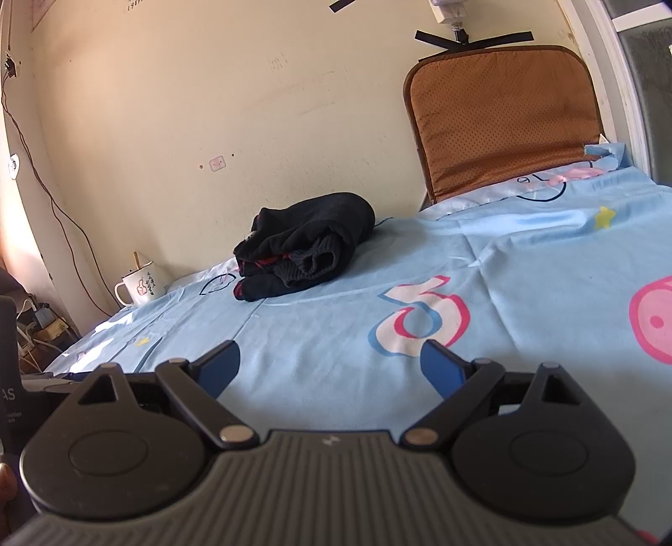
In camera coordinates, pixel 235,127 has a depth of 55 cm.
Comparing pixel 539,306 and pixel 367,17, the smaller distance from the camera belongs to pixel 539,306.
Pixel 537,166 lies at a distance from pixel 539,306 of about 40 cm.
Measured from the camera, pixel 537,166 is 44 cm away.
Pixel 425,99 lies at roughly 44 cm from the camera.
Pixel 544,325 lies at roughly 16 cm from the camera.
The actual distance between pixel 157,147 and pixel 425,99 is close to 56 cm.
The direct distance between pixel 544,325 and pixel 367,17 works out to 55 cm.
